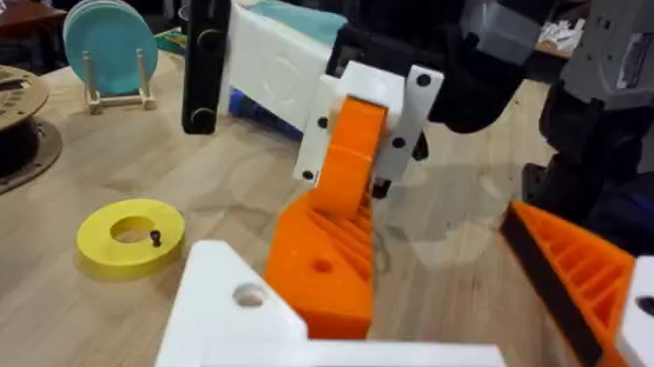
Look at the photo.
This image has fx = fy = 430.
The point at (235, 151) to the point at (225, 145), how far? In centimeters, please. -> 2.0 cm
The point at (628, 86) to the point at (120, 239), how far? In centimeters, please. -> 47.0 cm
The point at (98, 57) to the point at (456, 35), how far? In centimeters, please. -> 49.0 cm
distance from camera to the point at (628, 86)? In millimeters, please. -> 391 mm
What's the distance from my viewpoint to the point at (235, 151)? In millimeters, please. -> 532 mm
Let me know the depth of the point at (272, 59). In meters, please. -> 0.291 m
